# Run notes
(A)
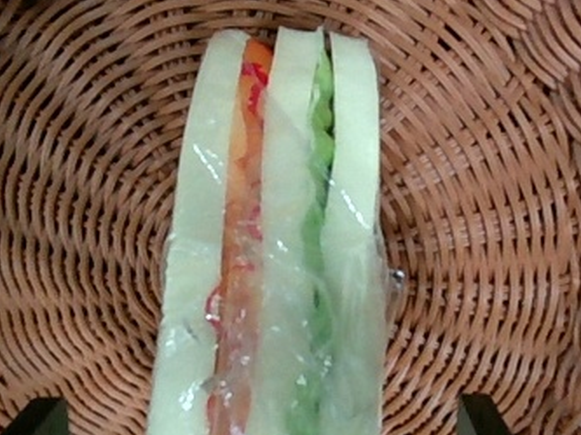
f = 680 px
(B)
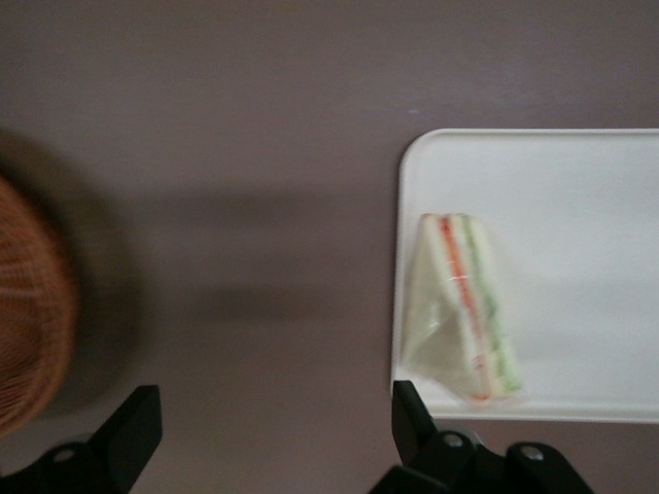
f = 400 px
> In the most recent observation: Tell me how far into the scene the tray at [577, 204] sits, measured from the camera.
The distance from the camera to the tray at [577, 204] comes out to 13.1 in.
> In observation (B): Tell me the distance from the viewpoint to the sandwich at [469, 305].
Measured from the camera, the sandwich at [469, 305] is 13.3 in away.
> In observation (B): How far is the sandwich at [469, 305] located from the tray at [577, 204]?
In the real scene, the sandwich at [469, 305] and the tray at [577, 204] are separated by 4.8 in, point to point.
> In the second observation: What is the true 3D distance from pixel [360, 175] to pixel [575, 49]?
distance from pixel [360, 175] to pixel [575, 49] is roughly 7.5 in
